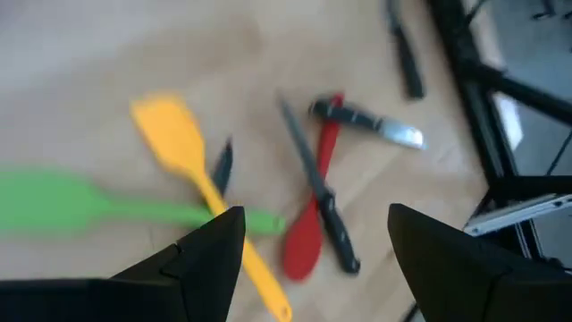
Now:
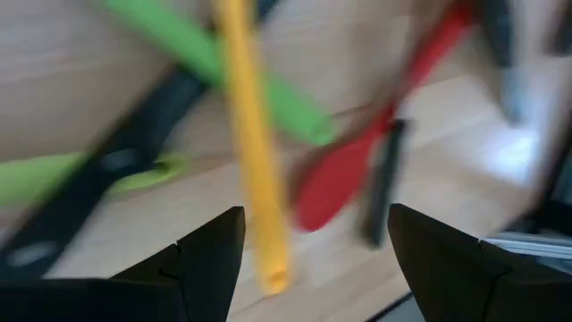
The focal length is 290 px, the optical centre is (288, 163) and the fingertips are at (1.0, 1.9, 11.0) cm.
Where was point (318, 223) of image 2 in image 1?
[305, 271]
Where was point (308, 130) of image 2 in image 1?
[271, 226]
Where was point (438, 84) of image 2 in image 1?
[344, 159]
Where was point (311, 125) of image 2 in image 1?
[271, 224]
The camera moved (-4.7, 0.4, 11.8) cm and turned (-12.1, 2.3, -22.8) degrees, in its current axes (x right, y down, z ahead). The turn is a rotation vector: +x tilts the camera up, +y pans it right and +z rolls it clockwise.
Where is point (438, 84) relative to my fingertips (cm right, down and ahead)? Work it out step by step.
Match in image 1: (344, 159)
Lens distortion: small
With the camera's turn undone = (344, 159) rotated by (12.1, -2.3, 22.8) degrees = (342, 119)
Parallax in x = 342 - 438 = -96 px
Pixels from centre = 342 - 288 = 54 px
Depth = (focal length * move right - pixels from centre * move ahead) / parallax = (290 * (-4.7) - 54 * 11.8) / (-96) = (-1363 - 637.2) / (-96) = -2000.2 / (-96) = 20.8 cm
Right of the camera = (x - centre x) * depth / focal length = (438 - 288) * 20.8 / 290 = 10.8 cm
Down from the camera = (y - centre y) * depth / focal length = (84 - 163) * 20.8 / 290 = -5.7 cm
From the fingertips = (right, down, depth) - fingertips = (10.8, -5.7, 20.8) - (1.0, 1.9, 11.0) = (9.8, -7.6, 9.8) cm
If I closed now, would that point be between the fingertips? no
